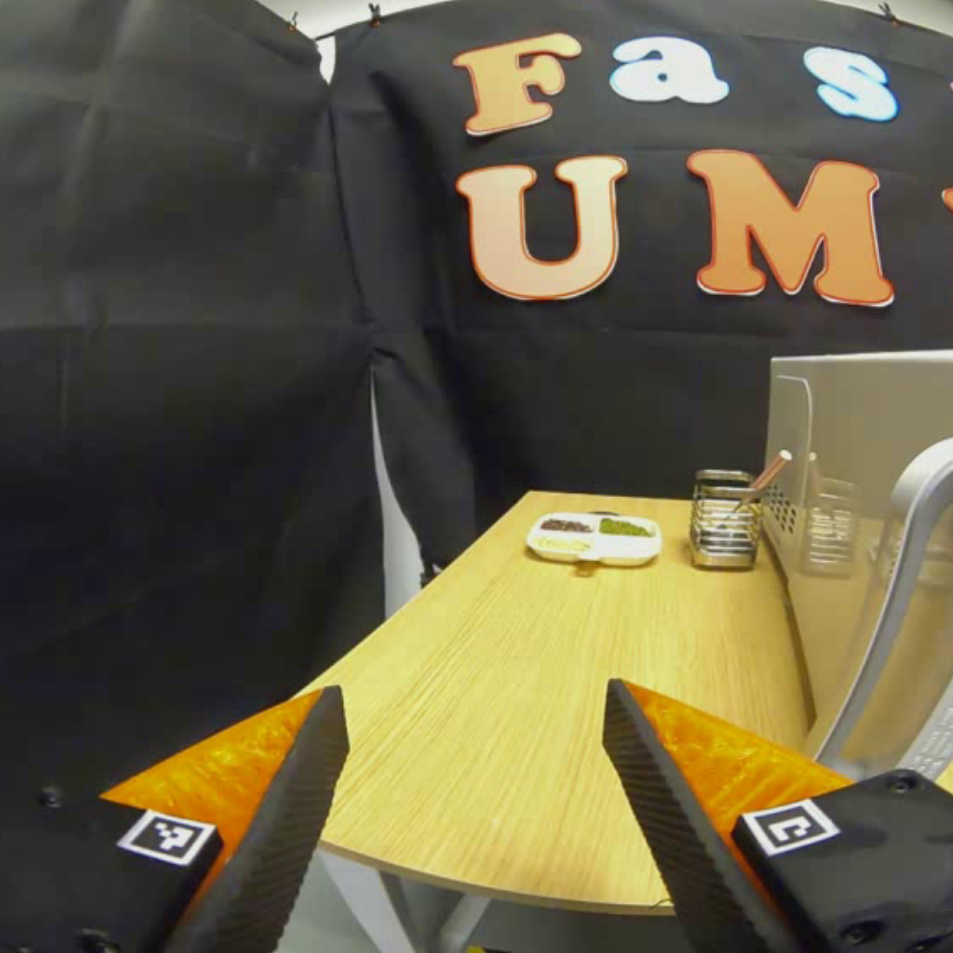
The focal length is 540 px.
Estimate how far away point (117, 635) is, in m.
0.566
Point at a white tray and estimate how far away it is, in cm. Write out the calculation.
Pixel: (561, 544)
Edges: (528, 535), (660, 542)
Size in pixels = √((660 − 528)² + (542 − 535)²) = 132 px
True size ≈ 17.2 cm
Distance = focal length × true size / size in pixels = 540 × 17.2 / 132 = 70.4 cm
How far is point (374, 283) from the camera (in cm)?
100.4
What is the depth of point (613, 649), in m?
0.412
